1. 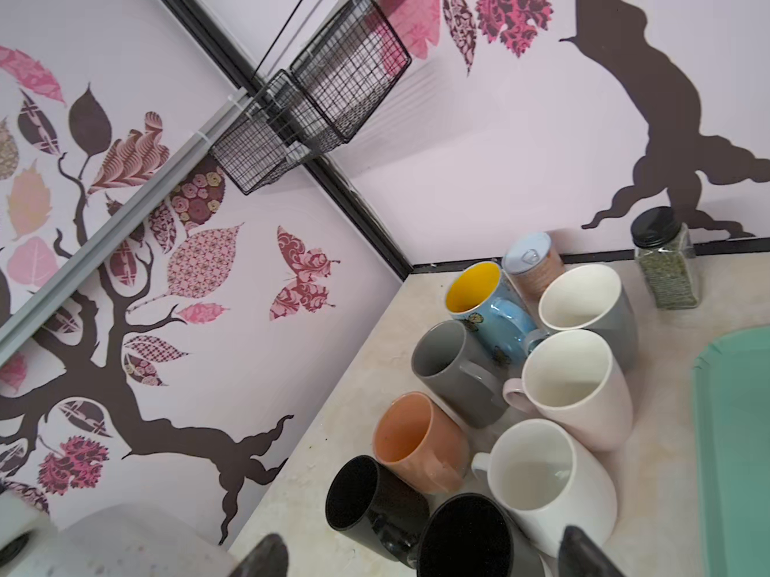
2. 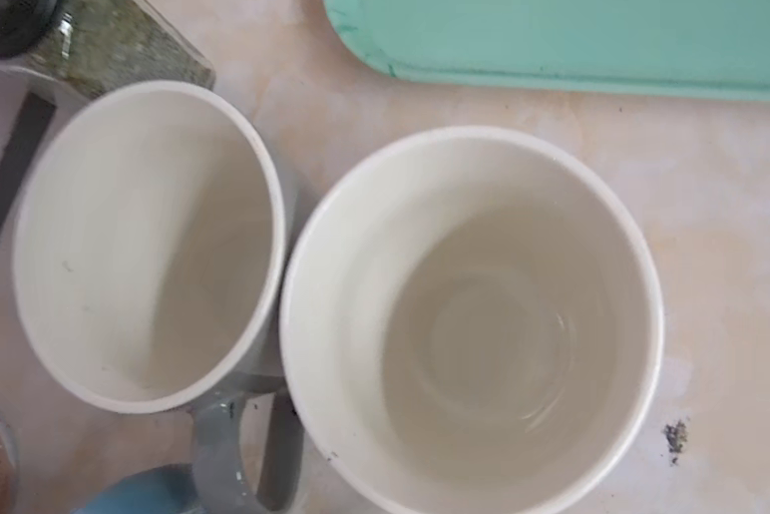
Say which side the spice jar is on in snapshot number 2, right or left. Left
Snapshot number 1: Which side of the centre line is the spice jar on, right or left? Right
